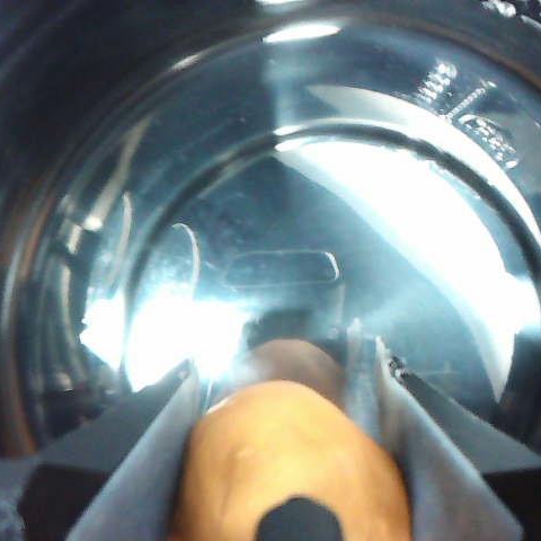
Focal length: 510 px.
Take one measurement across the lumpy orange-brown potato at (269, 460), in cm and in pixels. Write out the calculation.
True size ≈ 3.8 cm
Endpoints: (185, 460), (392, 460)
Apparent size = 392 - 185 = 207 px
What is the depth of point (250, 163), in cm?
18.5
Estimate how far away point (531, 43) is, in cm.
12.4
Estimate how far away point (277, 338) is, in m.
0.183
